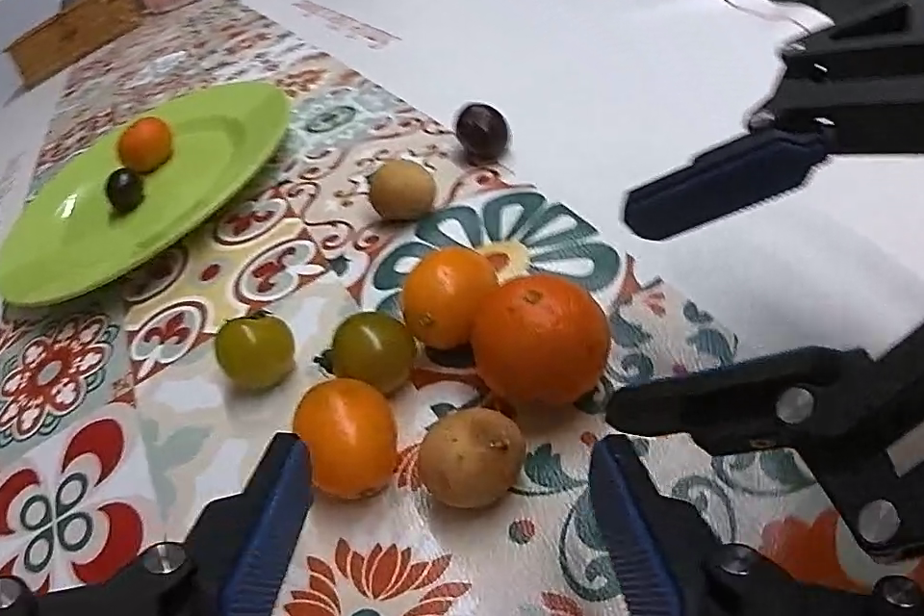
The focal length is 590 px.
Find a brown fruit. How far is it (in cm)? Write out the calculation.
Pixel: (472, 459)
Edges: (452, 509), (486, 407)
Size in pixels = sqrt((486 - 452)**2 + (509 - 407)**2) = 108 px
Actual size ~ 2.8 cm
Depth = focal length * actual size / size in pixels = 590 * 2.8 / 108 = 15.3 cm
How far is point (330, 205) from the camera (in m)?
0.282
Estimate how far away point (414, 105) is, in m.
0.342
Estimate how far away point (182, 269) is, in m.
0.275
